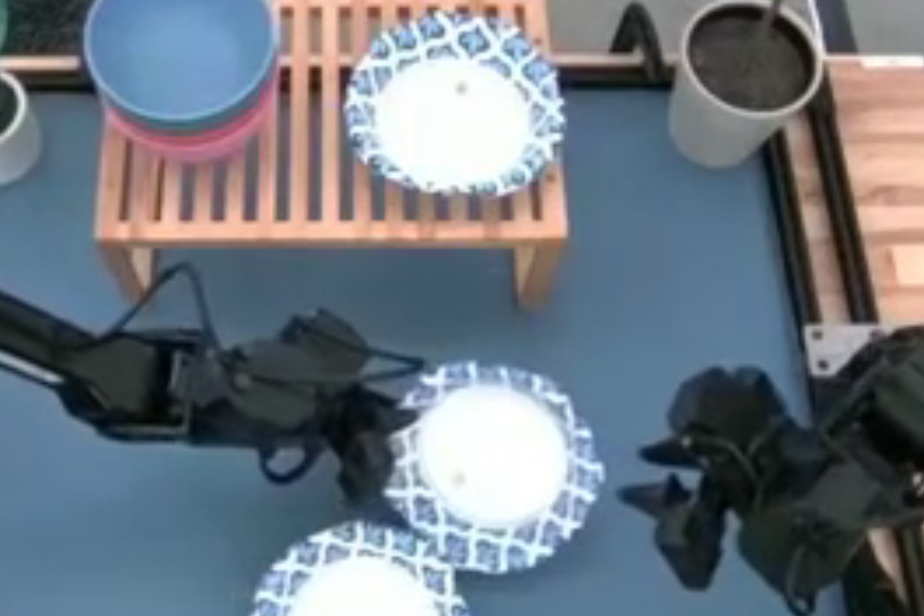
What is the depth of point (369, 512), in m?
0.848
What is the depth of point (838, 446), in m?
0.696
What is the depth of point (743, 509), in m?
0.788
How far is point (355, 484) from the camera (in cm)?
83.4
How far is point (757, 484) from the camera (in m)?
0.767
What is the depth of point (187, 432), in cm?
79.5
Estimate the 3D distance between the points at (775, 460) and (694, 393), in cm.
6.7
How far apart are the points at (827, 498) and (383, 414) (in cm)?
35.6
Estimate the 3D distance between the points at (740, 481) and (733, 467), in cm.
1.8
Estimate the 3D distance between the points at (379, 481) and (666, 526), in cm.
20.7
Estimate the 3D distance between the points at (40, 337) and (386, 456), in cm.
26.7
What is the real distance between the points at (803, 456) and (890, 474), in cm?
6.8
